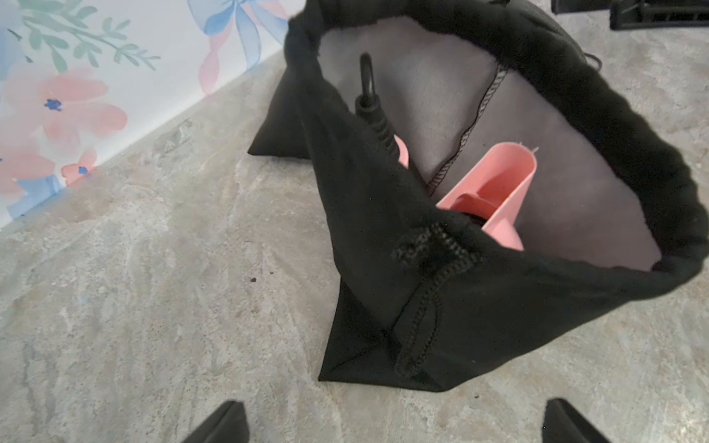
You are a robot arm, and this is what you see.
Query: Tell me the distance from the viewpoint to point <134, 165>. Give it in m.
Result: 0.406 metres
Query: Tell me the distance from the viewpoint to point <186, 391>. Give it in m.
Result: 0.268 metres
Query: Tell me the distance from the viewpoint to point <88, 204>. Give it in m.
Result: 0.382 metres
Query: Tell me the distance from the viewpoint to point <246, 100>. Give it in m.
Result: 0.448 metres
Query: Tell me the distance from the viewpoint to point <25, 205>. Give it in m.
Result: 0.402 metres
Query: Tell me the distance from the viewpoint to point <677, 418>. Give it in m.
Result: 0.212 metres
